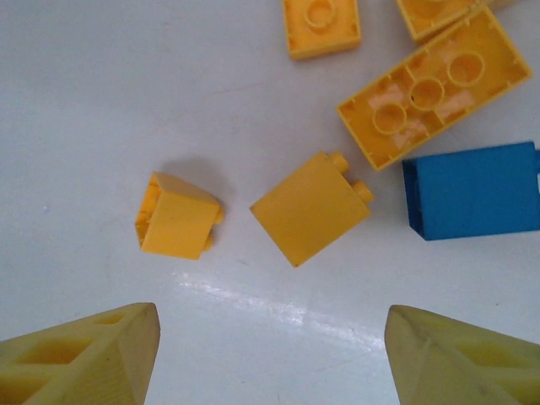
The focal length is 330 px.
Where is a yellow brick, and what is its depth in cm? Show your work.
Location: (314, 207)
Edges: (273, 238), (347, 181)
Size in the image = √((347 - 273)² + (238 - 181)²) = 93 px
Real size ≈ 3.7 cm
Distance = focal length × real size / size in the image = 330 × 3.7 / 93 = 13.1 cm
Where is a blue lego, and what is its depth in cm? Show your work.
Location: (478, 191)
Edges: (470, 150), (478, 236)
Size in the image = √((478 - 470)² + (236 - 150)²) = 86 px
Real size ≈ 3.1 cm
Distance = focal length × real size / size in the image = 330 × 3.1 / 86 = 11.9 cm
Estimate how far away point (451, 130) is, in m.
0.146
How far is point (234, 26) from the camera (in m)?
0.163
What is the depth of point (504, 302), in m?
0.147
